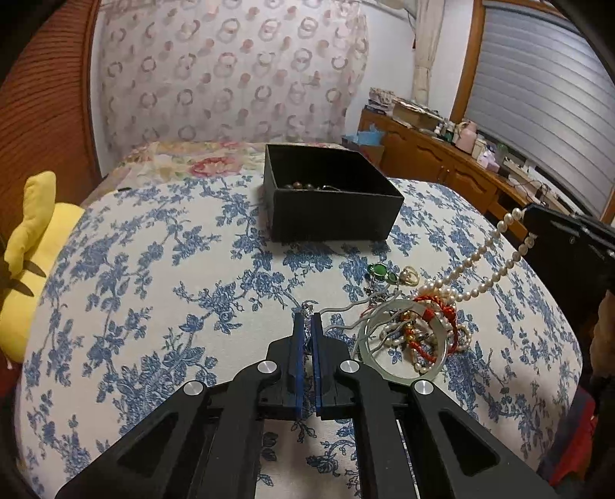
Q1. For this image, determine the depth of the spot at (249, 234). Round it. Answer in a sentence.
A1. The spot at (249, 234) is at a depth of 23 cm.

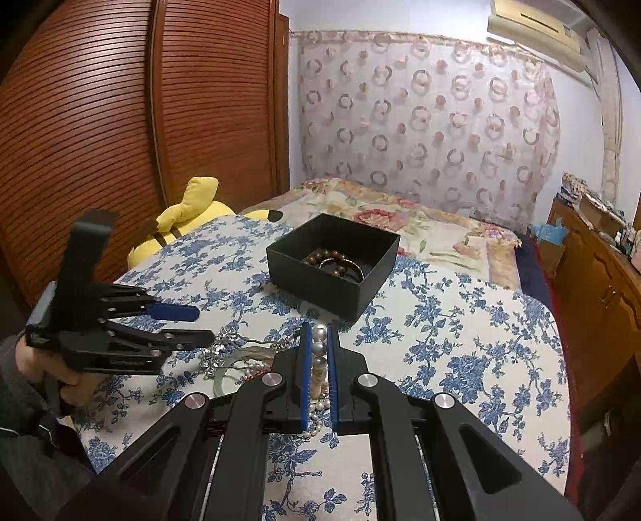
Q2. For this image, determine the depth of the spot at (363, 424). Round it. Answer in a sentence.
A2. The spot at (363, 424) is at a depth of 7 cm.

